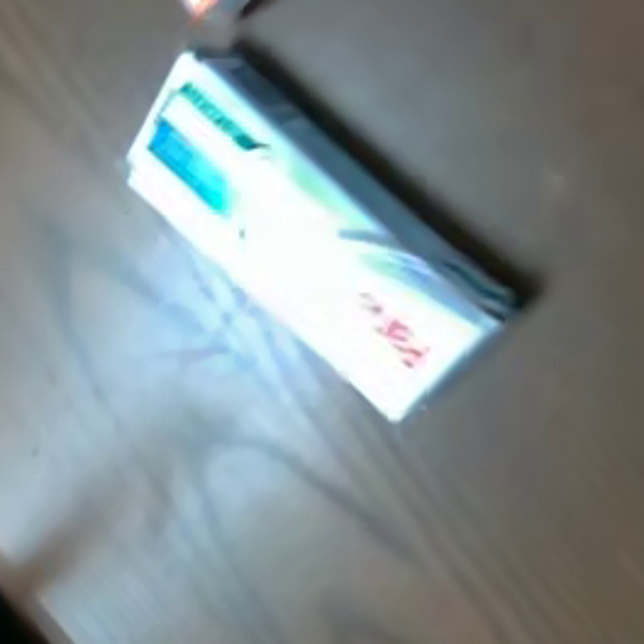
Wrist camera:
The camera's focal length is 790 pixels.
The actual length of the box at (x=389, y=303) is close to 127 mm.
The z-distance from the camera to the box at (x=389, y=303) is 242 mm.
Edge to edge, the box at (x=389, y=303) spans 54 mm.
